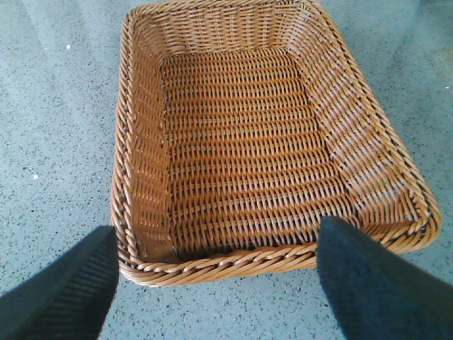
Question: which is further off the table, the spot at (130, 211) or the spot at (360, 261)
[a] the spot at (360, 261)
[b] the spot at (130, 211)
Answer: [a] the spot at (360, 261)

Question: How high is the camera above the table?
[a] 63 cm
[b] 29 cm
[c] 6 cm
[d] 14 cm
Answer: [b] 29 cm

